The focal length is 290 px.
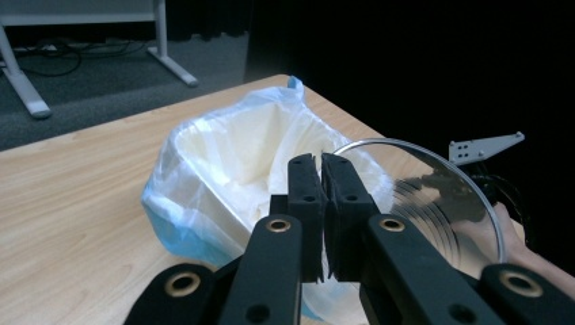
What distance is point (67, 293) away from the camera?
0.275 m

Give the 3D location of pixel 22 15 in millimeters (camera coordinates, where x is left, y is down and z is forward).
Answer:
(1187, -660, 1315)

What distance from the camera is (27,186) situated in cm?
34.4

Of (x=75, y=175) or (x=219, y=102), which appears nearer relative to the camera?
(x=75, y=175)

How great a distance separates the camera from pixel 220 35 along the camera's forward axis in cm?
242.0

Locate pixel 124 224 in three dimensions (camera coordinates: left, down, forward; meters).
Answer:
(0.189, 0.072, 0.340)

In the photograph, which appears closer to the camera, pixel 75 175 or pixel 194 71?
pixel 75 175

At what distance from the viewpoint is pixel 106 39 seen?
1.860 meters

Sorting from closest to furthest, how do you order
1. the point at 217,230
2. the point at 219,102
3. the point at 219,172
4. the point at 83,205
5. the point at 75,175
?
the point at 217,230, the point at 219,172, the point at 83,205, the point at 75,175, the point at 219,102

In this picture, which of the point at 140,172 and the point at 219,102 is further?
the point at 219,102

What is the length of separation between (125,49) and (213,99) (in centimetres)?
166.6

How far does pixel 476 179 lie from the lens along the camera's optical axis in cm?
36.7

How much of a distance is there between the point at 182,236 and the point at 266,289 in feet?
0.600

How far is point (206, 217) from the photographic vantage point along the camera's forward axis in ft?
0.738

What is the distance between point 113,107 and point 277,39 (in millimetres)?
858

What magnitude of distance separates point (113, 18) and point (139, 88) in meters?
0.398

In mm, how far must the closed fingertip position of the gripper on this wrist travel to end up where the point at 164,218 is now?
153

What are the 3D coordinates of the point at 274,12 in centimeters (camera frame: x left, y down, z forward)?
(5.4, -68.9, 134.9)

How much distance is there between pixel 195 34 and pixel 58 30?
2.907ft

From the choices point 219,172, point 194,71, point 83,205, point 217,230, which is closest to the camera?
point 217,230

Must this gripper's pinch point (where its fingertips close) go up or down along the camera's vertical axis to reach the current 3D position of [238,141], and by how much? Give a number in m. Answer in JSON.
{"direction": "up", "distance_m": 0.029}

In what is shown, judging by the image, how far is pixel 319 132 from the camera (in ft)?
1.078

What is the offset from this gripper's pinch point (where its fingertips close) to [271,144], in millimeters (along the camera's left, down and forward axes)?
(28, -28, 246)

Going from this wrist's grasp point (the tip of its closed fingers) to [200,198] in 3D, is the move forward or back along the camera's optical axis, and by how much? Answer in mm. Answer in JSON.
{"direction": "forward", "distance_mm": 112}

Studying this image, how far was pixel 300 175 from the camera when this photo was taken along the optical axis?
3.83 inches

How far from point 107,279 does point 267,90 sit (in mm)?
257

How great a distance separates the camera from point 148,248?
326 mm
